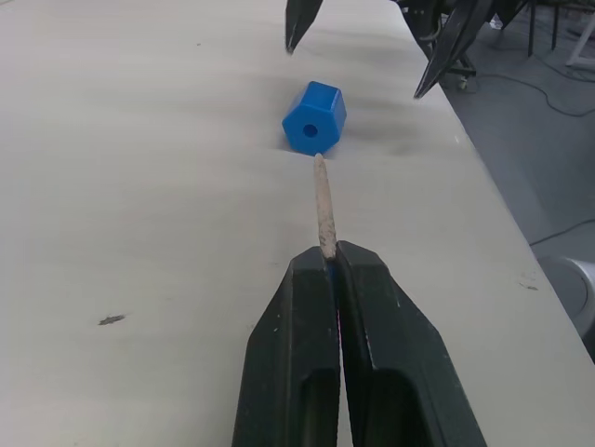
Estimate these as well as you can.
Checking: how far is point (386, 271) from my camera right now?
Somewhere near 7.6cm.
Check which of point (264, 115) and point (333, 134) is farther from the camera.
It would be point (264, 115).
Say whether point (277, 213) is located less than 29cm from the camera that shot this. (Y/N)
Y
What's the z-distance of point (320, 122) from the camera?
Depth: 18.6cm.
What's the spatial distance between point (350, 405) and point (333, 134)?
Roughly 14.4cm in a straight line.
Depth-wise, point (350, 405) or point (154, 431): which comes first?
Point (350, 405), by the look of it.
How far do you reckon point (320, 122) is from point (154, 431)?
Roughly 14.7cm in a straight line.
